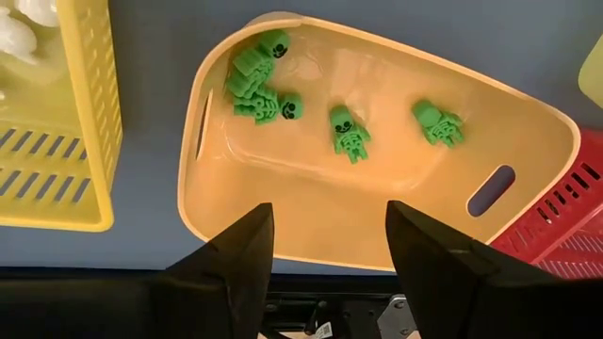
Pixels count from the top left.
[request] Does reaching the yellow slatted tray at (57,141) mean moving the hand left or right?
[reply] left
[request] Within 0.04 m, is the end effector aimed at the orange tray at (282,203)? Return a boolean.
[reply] true
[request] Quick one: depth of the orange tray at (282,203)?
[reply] 0.169 m
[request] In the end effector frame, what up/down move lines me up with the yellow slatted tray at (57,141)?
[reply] up 0.015 m
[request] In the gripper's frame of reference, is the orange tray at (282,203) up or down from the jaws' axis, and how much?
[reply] down 0.022 m
